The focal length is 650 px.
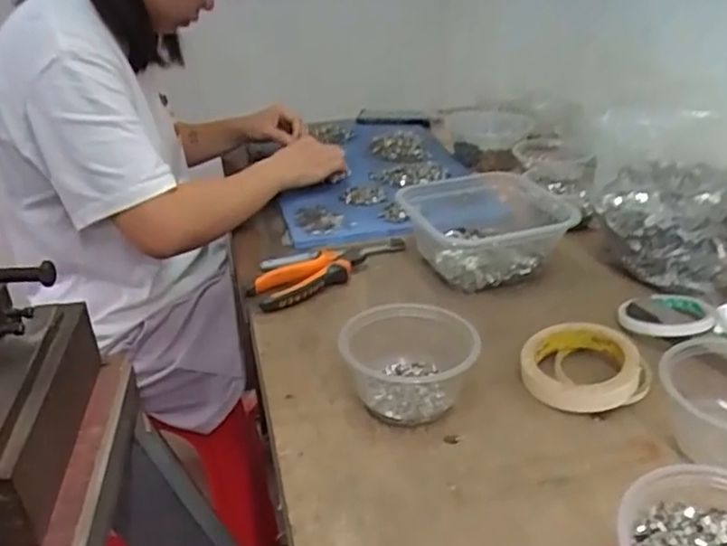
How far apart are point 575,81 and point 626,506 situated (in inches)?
35.16

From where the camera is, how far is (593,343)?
0.604m

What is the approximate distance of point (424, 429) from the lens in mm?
531

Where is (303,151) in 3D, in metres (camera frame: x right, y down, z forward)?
(-0.086, -0.175, 0.934)

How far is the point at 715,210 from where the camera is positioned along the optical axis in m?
0.685

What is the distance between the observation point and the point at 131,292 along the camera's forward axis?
0.900m

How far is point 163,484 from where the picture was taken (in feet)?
2.509

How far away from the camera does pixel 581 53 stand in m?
1.097

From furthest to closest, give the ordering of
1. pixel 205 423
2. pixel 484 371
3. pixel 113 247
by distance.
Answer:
pixel 205 423
pixel 113 247
pixel 484 371

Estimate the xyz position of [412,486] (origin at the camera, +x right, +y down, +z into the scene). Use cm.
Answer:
(3.6, 15.8, 48.1)

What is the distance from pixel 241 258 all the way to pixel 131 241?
0.143 metres

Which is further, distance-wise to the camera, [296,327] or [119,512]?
[119,512]

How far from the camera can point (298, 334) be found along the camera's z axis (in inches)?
25.79

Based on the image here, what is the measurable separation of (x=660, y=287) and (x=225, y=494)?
1.215m

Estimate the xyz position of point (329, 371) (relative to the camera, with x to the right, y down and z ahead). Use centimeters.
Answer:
(-3.1, 9.0, 59.3)

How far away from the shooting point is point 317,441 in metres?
0.527

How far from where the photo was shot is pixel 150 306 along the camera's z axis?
2.974ft

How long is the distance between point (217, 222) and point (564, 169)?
0.494 metres

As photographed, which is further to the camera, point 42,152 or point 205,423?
point 205,423

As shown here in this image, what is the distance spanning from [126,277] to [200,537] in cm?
35.8

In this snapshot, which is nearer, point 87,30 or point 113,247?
point 87,30

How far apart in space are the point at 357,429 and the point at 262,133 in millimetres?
643

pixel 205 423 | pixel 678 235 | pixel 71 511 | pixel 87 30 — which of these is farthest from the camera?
pixel 205 423
